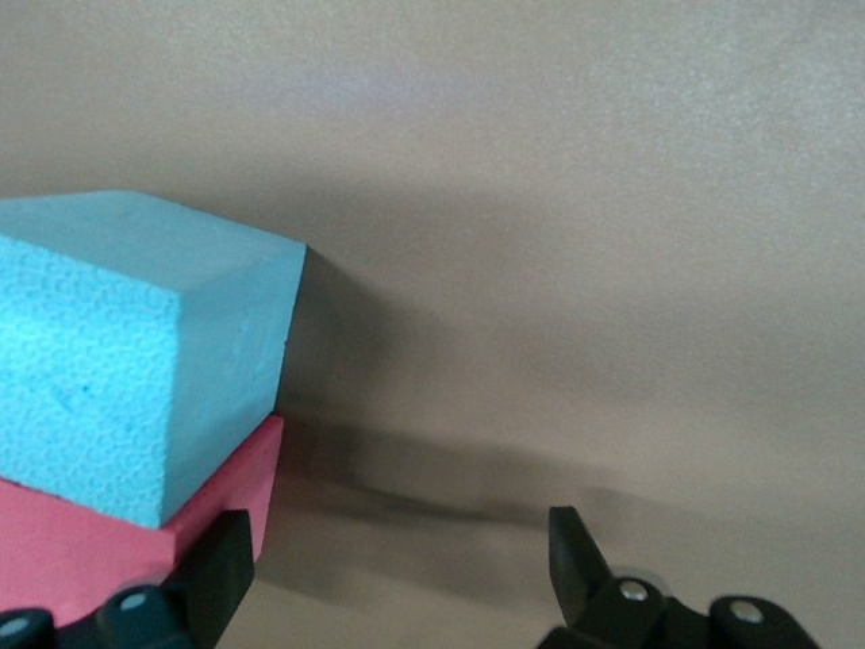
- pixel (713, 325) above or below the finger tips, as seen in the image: above
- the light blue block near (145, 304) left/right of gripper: left
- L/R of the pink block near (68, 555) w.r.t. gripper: left
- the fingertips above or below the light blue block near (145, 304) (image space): below
